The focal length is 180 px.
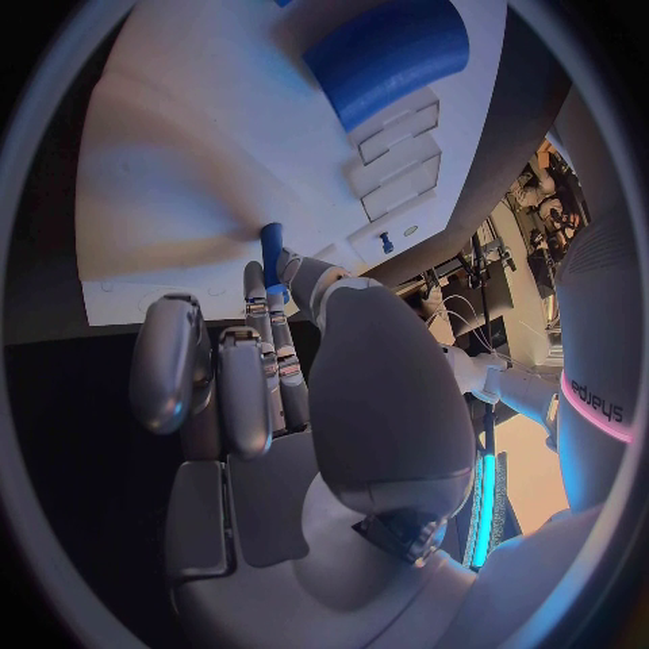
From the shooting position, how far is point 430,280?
1.242 metres

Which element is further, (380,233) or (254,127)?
(380,233)

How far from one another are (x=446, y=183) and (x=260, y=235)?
199mm

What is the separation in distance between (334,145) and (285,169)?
0.032m

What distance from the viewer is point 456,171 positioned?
13.1 centimetres

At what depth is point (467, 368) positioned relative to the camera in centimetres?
33.3

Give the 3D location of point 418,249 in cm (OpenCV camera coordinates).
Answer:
(21.6, -12.9, 35.0)

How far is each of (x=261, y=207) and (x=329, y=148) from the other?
5.6 centimetres

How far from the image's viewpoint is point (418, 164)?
0.097m

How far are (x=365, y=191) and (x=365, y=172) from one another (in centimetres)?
1.2

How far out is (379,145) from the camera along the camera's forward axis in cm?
8.5

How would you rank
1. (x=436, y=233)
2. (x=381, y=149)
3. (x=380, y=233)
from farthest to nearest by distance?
1. (x=436, y=233)
2. (x=380, y=233)
3. (x=381, y=149)

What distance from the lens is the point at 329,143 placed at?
0.292 feet

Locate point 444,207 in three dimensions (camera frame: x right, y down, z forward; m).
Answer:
(0.171, -0.127, 0.196)

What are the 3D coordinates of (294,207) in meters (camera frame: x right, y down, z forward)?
(-0.019, -0.071, 0.128)

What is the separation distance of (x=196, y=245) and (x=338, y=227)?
130 millimetres

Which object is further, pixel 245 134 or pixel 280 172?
pixel 280 172

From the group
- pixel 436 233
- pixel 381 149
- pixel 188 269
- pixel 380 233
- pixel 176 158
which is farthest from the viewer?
pixel 436 233

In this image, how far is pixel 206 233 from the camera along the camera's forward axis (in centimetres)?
11.1

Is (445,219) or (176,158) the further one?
(445,219)

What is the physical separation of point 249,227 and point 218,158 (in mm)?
57

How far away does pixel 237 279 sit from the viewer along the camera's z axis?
184 mm

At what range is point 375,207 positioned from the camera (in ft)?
0.421
